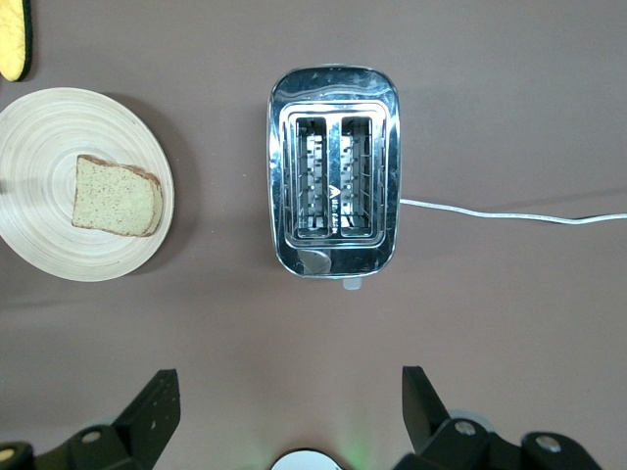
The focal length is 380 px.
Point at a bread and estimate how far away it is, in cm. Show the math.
Location: (119, 200)
Endpoints: (110, 232), (123, 166)
Size in the image = √((123 - 110)² + (232 - 166)²) = 67 px
True size ≈ 10.9 cm
Depth = focal length × true size / size in the image = 380 × 10.9 / 67 = 61.8 cm
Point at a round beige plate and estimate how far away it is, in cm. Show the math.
Location: (55, 124)
Endpoints: (86, 90), (86, 280)
Size in the image = 280 - 90 = 190 px
True size ≈ 30.2 cm
Depth = focal length × true size / size in the image = 380 × 30.2 / 190 = 60.4 cm
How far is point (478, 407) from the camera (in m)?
0.71
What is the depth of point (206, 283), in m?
0.66
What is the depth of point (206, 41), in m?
0.58
